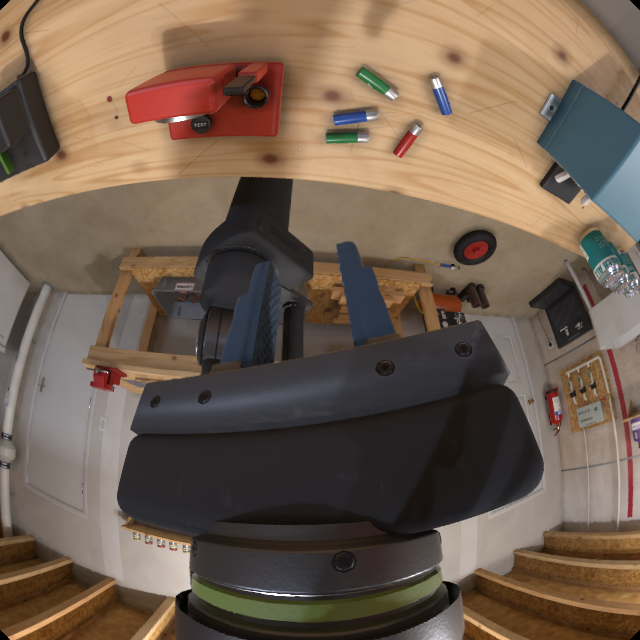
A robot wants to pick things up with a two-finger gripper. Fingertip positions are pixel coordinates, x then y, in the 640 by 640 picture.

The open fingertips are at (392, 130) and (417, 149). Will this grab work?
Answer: Yes

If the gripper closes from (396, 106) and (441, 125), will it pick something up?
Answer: No

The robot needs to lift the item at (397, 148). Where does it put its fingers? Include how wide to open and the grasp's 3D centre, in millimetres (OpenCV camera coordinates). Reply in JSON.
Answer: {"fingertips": [[394, 131], [417, 144]], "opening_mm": 35, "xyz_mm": [104, -218, 260]}

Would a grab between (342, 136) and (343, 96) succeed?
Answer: No

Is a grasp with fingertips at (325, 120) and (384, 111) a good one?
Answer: Yes

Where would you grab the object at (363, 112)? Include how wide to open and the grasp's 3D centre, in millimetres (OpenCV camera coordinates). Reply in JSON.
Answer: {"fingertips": [[322, 119], [386, 113]], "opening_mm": 73, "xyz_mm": [39, -229, 238]}

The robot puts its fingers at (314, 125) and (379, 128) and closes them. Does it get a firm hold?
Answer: No

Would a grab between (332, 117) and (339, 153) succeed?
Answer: No

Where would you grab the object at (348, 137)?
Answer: [[321, 139], [373, 133]]

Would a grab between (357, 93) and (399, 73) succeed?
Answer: Yes

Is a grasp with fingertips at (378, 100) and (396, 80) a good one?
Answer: Yes

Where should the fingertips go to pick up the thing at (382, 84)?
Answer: [[366, 94], [387, 71]]

